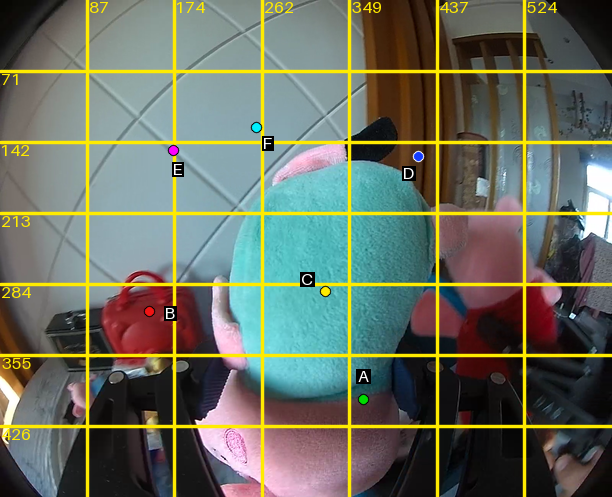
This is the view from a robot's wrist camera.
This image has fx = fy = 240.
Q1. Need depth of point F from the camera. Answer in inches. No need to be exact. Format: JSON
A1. {"estimate_in": 25}

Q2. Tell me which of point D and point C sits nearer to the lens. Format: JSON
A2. {"estimate": "point C"}

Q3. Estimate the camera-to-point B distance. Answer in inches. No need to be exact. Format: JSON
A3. {"estimate_in": 20}

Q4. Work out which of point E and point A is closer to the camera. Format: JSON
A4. {"estimate": "point A"}

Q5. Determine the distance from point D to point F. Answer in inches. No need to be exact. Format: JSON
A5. {"estimate_in": 24}

